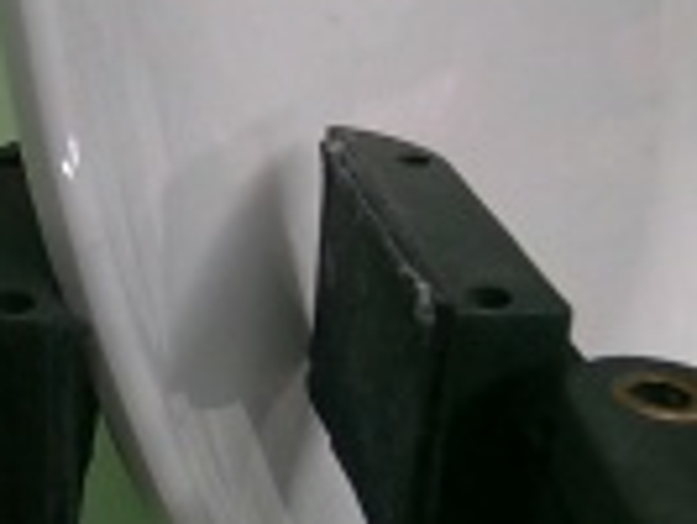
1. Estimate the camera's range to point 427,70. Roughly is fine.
It's roughly 16 centimetres from the lens.
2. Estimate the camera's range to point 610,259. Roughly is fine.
It's roughly 19 centimetres from the lens.
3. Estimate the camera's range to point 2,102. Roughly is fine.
It's roughly 19 centimetres from the lens.
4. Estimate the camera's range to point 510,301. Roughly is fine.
It's roughly 8 centimetres from the lens.
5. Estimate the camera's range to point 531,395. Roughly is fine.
It's roughly 9 centimetres from the lens.
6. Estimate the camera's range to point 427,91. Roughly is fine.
It's roughly 16 centimetres from the lens.
